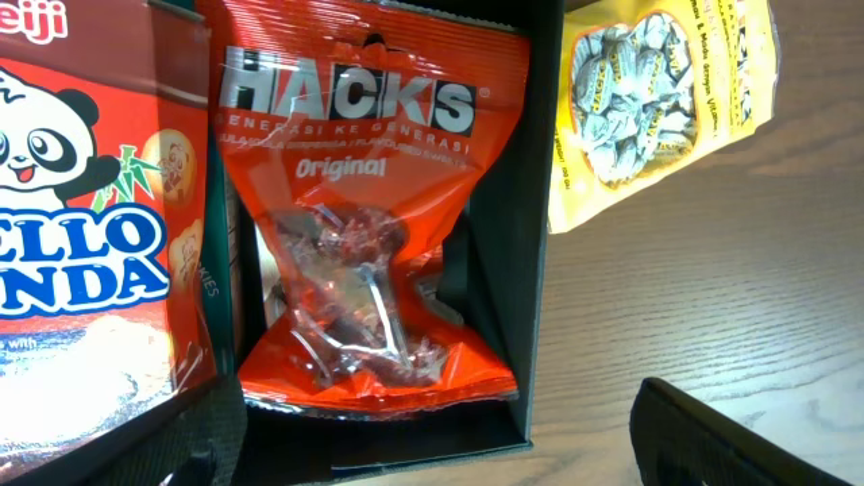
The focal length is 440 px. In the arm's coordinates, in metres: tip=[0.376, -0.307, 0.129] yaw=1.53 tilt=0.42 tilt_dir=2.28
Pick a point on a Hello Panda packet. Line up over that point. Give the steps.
Hello Panda packet: at (105, 343)
Spot straight below the gripper: (372, 302)
Offset right in the image: about -0.077 m
Offset up in the image: about 0.003 m
Image right, in the arm's axes = (cos(yaw), sin(yaw)) = (cos(1.53), sin(1.53)) = (0.041, 0.999)
Image up, in the arm's axes = (-sin(yaw), cos(yaw)) = (-0.999, 0.041)
Move = offset right * image right + offset up * image up = -0.077 * (0.041, 0.999) + 0.003 * (-0.999, 0.041) = (-0.006, -0.077) m
Goal = tip + move = (0.376, -0.307) + (-0.006, -0.077) = (0.370, -0.384) m
Length of the move = sqrt((-0.006)^2 + (-0.077)^2) = 0.077 m
Lined up before moving (within 0.02 m)? 0.077 >= 0.02, so no
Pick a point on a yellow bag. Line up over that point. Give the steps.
Yellow bag: at (667, 81)
Spot straight below the gripper: (372, 302)
Offset right in the image: about 0.161 m
Offset up in the image: about 0.096 m
Image right, in the arm's axes = (cos(yaw), sin(yaw)) = (cos(1.53), sin(1.53)) = (0.041, 0.999)
Image up, in the arm's axes = (-sin(yaw), cos(yaw)) = (-0.999, 0.041)
Move = offset right * image right + offset up * image up = 0.161 * (0.041, 0.999) + 0.096 * (-0.999, 0.041) = (-0.089, 0.165) m
Goal = tip + move = (0.376, -0.307) + (-0.089, 0.165) = (0.287, -0.142) m
Length of the move = sqrt((-0.089)^2 + 0.165^2) = 0.187 m
Lined up before moving (within 0.02 m)? 0.187 >= 0.02, so no
